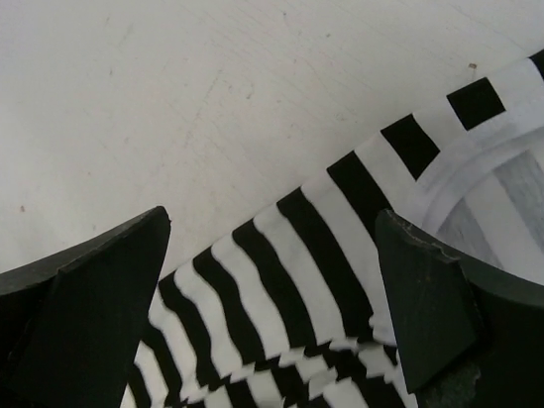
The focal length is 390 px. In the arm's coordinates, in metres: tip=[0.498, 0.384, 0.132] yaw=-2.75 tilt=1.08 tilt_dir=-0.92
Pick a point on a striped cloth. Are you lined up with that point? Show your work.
Striped cloth: at (274, 319)
Going straight down, the gripper lands at: (347, 223)
Gap right in the picture: about -0.052 m
Gap up in the picture: about -0.063 m
Picture right, in the arm's axes = (cos(yaw), sin(yaw)) = (cos(-2.75), sin(-2.75)) = (-0.924, -0.382)
Picture up, in the arm's axes = (-sin(yaw), cos(yaw)) = (0.382, -0.924)
Move = gap right * picture right + gap up * picture up = -0.052 * (-0.924, -0.382) + (-0.063) * (0.382, -0.924) = (0.024, 0.078) m
New position = tip + move = (0.498, 0.384) + (0.024, 0.078) = (0.522, 0.462) m
Length of the move = sqrt(0.024^2 + 0.078^2) = 0.082 m
Lined up (within 0.02 m)? 0.082 >= 0.02, so no
